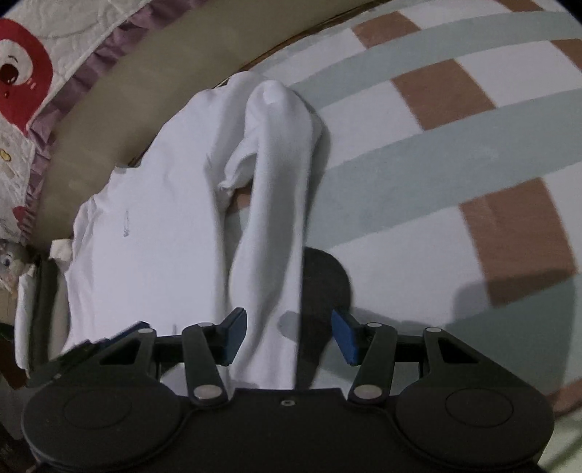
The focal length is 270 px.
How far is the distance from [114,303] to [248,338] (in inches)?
10.19

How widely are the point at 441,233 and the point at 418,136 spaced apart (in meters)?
0.074

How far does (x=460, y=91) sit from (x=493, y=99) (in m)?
0.028

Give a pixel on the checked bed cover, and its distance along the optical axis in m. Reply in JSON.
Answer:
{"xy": [455, 153], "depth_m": 0.146}

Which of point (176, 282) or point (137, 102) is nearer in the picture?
point (176, 282)

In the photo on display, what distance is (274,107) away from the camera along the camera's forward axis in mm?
204

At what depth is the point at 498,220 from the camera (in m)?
0.122

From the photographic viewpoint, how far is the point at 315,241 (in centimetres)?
18.9

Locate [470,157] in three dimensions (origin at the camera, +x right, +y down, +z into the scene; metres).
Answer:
(0.120, -0.061, 0.140)

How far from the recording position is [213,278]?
0.728 feet

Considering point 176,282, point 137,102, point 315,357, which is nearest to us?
point 315,357

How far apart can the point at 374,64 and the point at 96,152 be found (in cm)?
51.1

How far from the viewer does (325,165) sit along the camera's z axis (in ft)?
0.661

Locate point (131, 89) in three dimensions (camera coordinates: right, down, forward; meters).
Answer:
(-0.242, -0.249, 0.311)

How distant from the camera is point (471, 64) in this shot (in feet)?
0.477

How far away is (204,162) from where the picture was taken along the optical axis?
24.8cm

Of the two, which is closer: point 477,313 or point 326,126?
point 477,313

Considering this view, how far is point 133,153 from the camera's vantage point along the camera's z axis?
1.445ft
